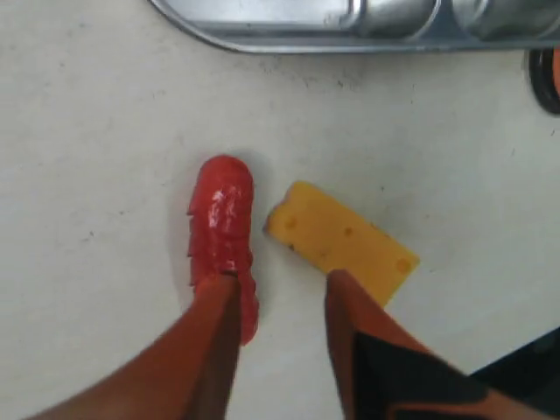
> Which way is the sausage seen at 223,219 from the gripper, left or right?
left
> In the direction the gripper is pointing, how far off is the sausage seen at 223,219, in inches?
2.7
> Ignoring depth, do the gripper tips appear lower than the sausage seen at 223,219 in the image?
yes
